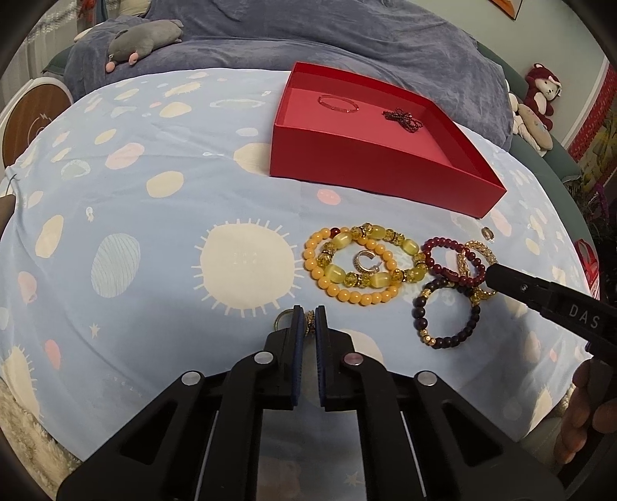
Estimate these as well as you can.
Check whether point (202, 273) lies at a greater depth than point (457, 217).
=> Nope.
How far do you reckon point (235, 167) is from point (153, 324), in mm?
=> 141 mm.
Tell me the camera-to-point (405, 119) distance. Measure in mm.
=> 314 mm.
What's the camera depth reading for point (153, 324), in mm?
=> 110 mm.
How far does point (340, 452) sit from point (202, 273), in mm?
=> 131 mm.
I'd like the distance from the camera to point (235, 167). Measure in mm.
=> 189 mm.
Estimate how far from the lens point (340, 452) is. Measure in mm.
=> 91 mm.
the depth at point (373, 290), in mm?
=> 151 mm.
